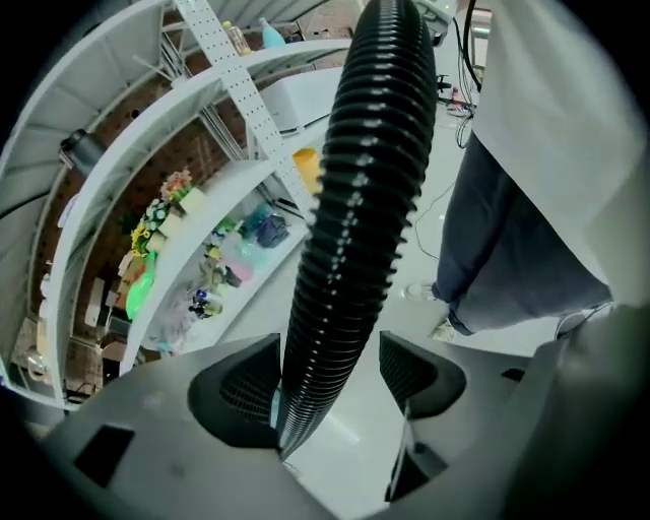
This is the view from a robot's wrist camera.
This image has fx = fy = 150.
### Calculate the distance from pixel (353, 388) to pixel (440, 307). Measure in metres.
about 0.578 metres

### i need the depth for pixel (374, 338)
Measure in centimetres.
about 68.4 centimetres

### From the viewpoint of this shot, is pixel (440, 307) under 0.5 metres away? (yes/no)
no

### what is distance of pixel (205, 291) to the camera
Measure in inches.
about 27.6 inches

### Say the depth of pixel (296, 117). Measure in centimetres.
about 55.0 centimetres

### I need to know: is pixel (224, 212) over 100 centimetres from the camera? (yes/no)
no

